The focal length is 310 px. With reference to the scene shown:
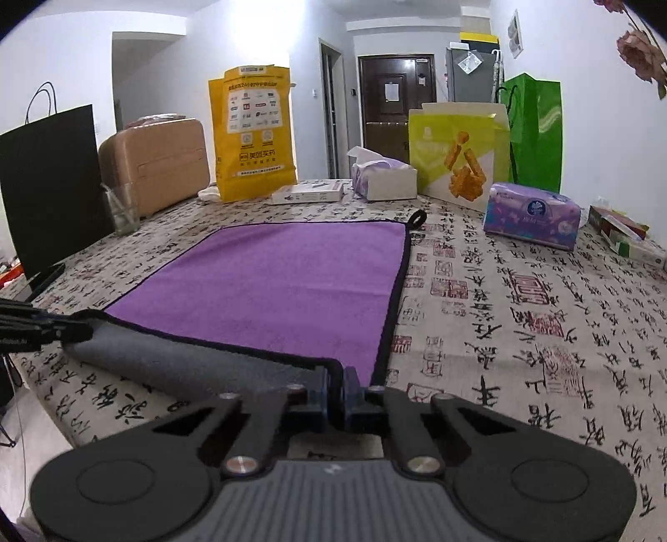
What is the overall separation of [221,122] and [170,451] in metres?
0.709

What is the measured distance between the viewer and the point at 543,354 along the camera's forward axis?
181 millimetres

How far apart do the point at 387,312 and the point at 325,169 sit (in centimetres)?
364.2

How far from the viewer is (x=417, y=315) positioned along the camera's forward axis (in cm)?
23.6

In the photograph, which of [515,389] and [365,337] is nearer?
[515,389]

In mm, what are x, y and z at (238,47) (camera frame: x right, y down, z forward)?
(-989, -2566, 2246)

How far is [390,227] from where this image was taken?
0.397 meters

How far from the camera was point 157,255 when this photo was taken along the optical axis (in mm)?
406

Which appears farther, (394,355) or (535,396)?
(394,355)

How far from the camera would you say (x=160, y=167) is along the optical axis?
62.8 centimetres

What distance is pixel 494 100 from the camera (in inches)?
87.85

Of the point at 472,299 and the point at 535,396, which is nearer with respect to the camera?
the point at 535,396

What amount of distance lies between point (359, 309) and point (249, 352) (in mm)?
96

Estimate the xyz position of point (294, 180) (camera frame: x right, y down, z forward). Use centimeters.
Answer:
(-9.7, -28.4, 69.3)

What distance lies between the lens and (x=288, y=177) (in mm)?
675

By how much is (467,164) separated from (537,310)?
0.346 m

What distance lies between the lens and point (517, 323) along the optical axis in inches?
8.49

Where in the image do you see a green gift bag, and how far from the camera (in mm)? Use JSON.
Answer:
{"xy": [535, 129], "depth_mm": 404}
